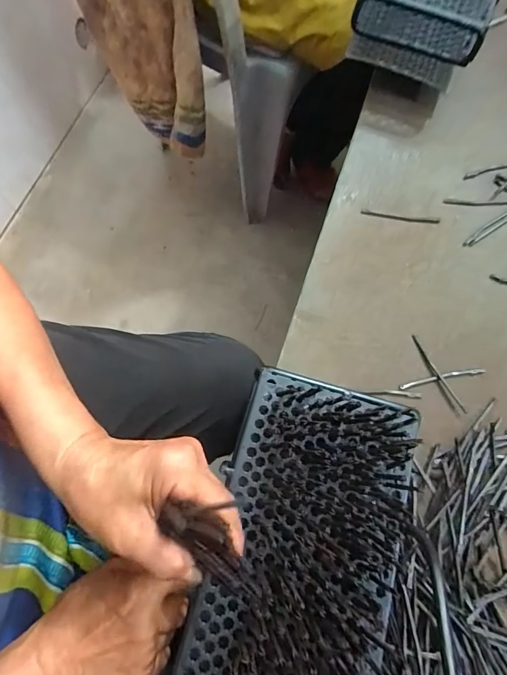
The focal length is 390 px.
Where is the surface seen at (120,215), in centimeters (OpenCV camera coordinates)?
(-37.8, -34.6, 110.1)

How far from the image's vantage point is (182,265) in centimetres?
108.6

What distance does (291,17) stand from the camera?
24.40 inches

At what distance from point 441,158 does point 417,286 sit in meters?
0.18

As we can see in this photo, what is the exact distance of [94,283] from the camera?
103.5 centimetres

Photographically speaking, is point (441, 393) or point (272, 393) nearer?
point (272, 393)

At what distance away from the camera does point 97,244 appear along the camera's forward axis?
3.503 ft

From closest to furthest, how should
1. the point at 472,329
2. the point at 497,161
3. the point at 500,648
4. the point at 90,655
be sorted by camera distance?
the point at 90,655 → the point at 500,648 → the point at 472,329 → the point at 497,161

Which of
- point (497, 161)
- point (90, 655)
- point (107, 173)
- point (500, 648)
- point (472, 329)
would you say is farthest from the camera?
point (107, 173)

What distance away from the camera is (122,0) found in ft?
1.95

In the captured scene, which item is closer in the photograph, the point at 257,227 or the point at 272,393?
the point at 272,393

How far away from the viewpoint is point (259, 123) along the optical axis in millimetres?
873

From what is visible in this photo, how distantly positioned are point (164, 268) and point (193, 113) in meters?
0.44

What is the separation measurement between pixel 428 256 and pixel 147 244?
829 millimetres

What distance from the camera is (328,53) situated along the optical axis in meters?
0.62

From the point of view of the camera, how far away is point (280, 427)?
1.044 ft

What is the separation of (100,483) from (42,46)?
1.30m

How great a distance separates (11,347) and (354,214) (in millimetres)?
380

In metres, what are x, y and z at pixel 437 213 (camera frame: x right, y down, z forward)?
(0.226, -0.153, 0.477)

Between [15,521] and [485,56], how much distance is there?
2.485 ft

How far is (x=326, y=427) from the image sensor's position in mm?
320

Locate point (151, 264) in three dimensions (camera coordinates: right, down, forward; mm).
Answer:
(-284, -203, 1078)

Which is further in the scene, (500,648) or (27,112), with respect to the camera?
(27,112)
